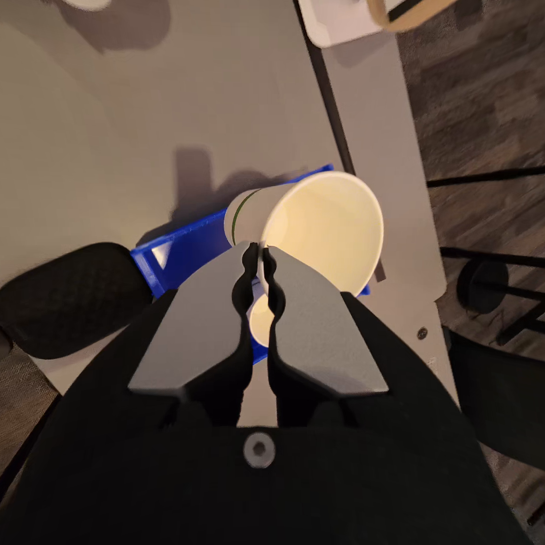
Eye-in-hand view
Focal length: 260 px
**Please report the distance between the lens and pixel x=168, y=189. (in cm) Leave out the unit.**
38.2

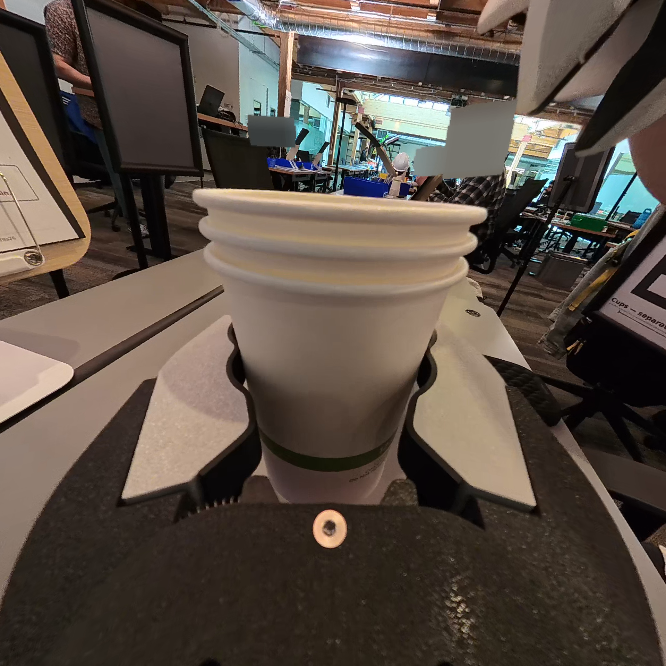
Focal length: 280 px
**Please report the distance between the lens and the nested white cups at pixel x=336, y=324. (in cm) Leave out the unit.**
7.1

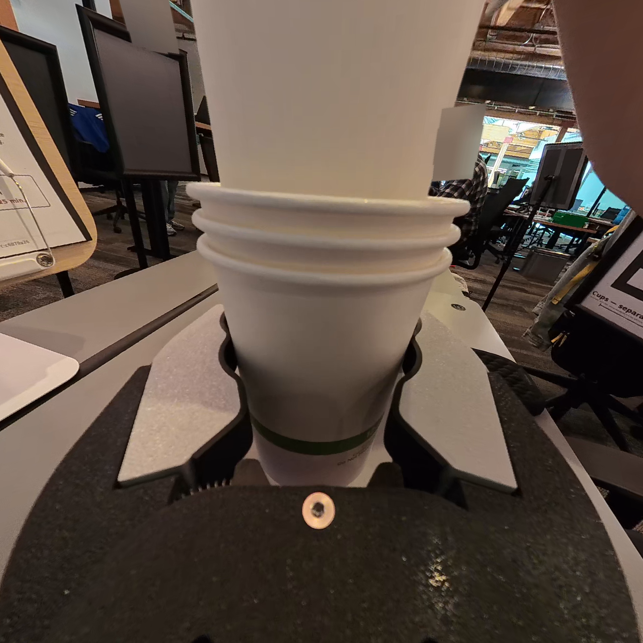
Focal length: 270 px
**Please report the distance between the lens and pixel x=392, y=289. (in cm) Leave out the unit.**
7.0

